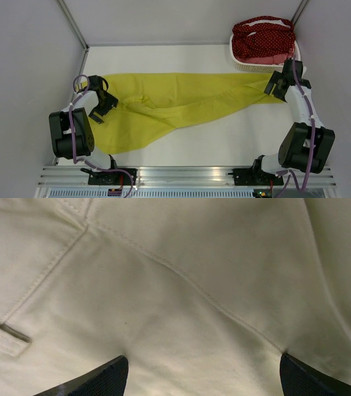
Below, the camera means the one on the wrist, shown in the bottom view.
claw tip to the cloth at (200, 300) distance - 3.7 centimetres
